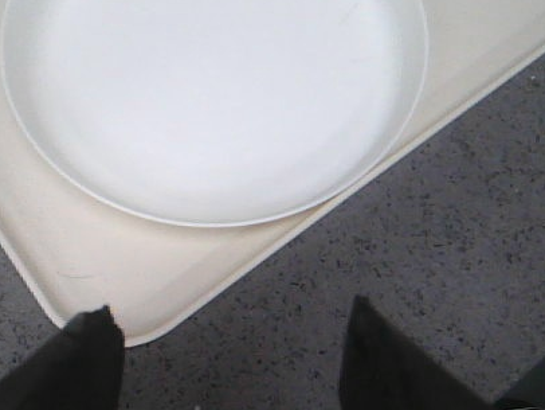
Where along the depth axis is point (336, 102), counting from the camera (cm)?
30.0cm.
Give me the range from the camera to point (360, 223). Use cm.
28.3cm.
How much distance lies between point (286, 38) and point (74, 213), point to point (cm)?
12.8cm.
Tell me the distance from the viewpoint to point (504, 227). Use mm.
287mm.
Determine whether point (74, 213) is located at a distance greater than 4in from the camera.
Yes.
